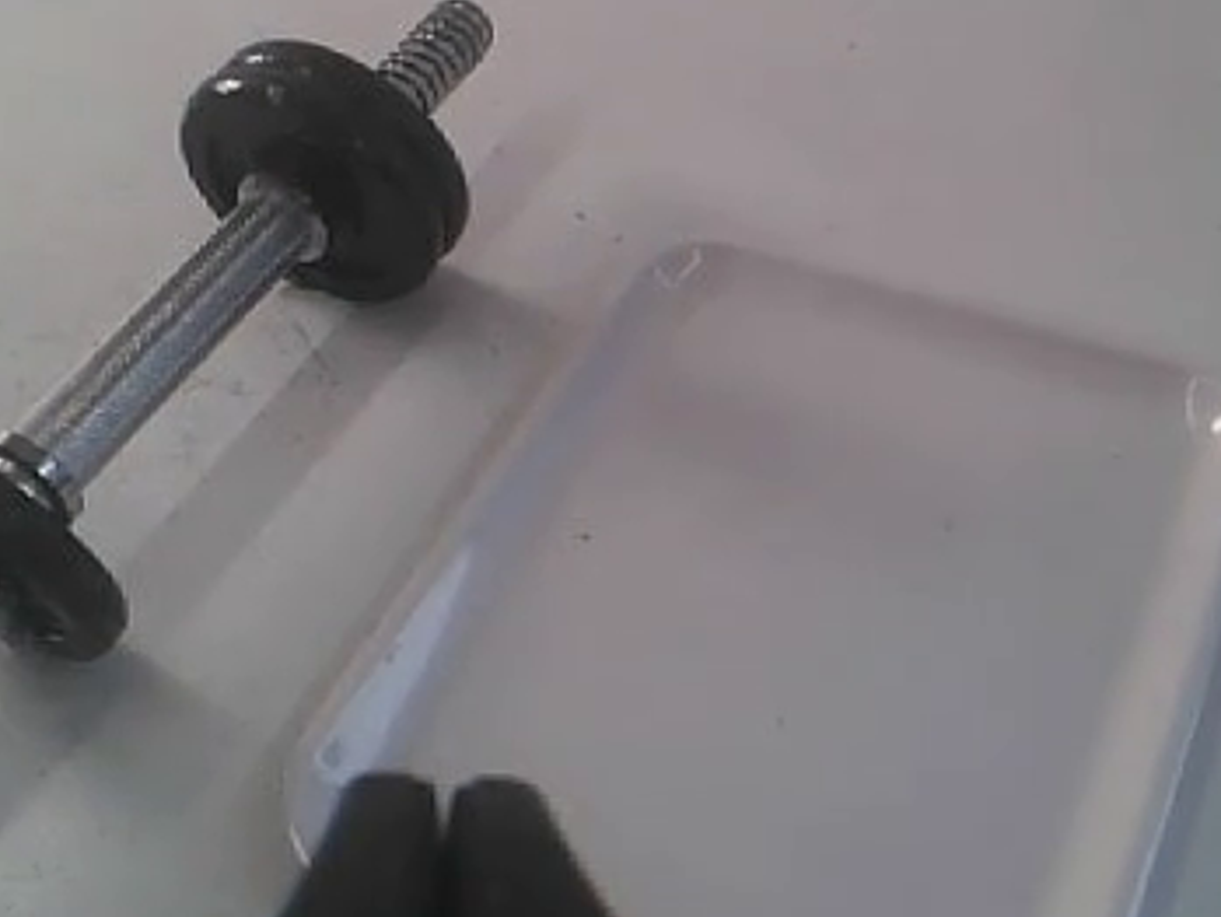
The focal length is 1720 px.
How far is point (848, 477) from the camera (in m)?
0.48
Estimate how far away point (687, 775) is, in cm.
42.1
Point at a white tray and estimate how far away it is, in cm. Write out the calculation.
Location: (834, 586)
Edges: (416, 567), (1166, 808)
Size in pixels = √((1166 − 416)² + (808 − 567)²) = 788 px
True size ≈ 19.4 cm
Depth = focal length × true size ÷ size in pixels = 1720 × 19.4 ÷ 788 = 42.3 cm
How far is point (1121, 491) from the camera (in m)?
0.47
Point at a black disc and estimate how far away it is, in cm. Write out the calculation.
Location: (299, 113)
Edges: (221, 71), (433, 264)
Size in pixels = √((433 − 221)² + (264 − 71)²) = 287 px
True size ≈ 8.4 cm
Depth = focal length × true size ÷ size in pixels = 1720 × 8.4 ÷ 287 = 50.3 cm
